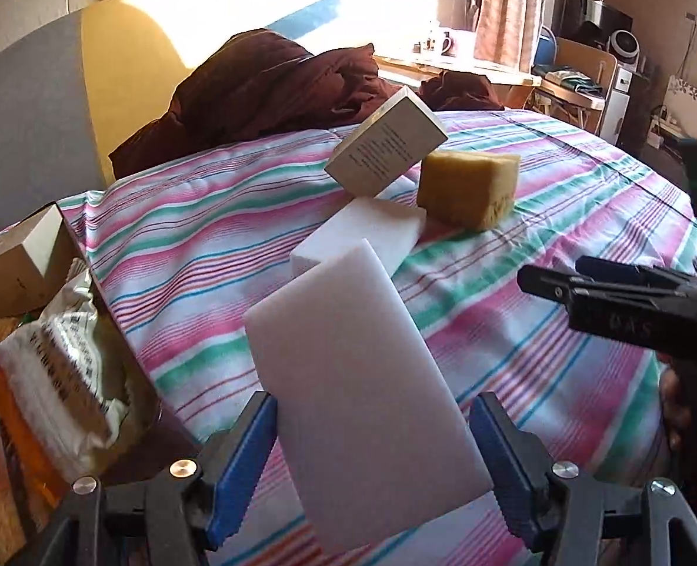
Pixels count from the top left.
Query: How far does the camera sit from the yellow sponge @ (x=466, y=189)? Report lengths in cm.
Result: 27.2 centimeters
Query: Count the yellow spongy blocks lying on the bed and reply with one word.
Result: One
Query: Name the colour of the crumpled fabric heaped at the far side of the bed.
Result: Dark reddish brown
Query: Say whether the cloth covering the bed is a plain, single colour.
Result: No, it isn't
